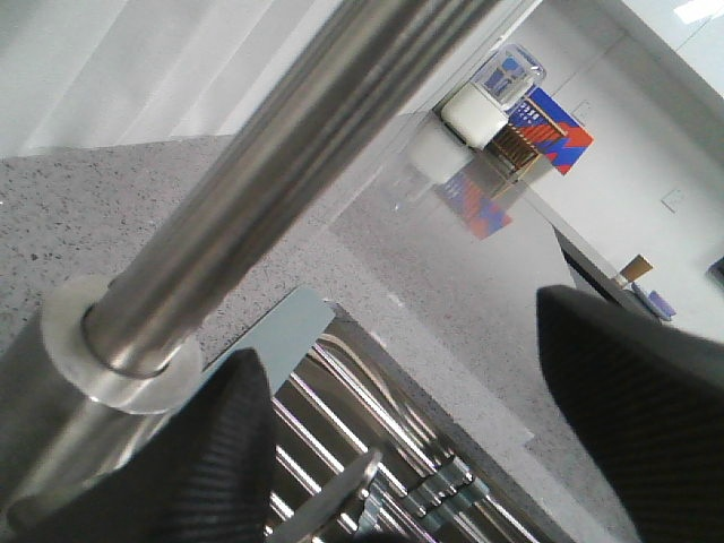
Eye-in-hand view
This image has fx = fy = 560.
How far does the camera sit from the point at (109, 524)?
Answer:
The point at (109, 524) sits about 65 millimetres away.
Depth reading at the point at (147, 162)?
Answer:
392 millimetres or so.
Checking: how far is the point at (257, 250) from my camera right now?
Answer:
About 133 millimetres.
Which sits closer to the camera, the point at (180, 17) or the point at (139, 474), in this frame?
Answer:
The point at (139, 474) sits closer.
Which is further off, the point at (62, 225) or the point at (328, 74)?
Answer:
The point at (62, 225) is the farther one.
